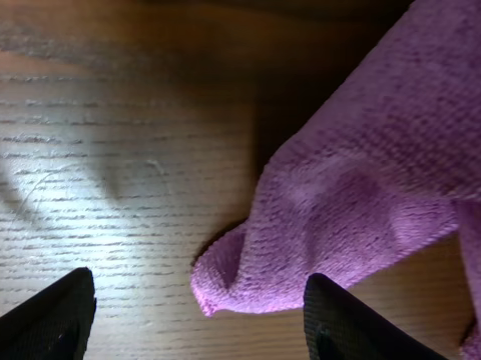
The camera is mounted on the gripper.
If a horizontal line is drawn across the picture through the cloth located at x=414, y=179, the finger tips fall below it.
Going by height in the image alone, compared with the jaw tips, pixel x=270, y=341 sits lower.
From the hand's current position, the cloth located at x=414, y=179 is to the right.
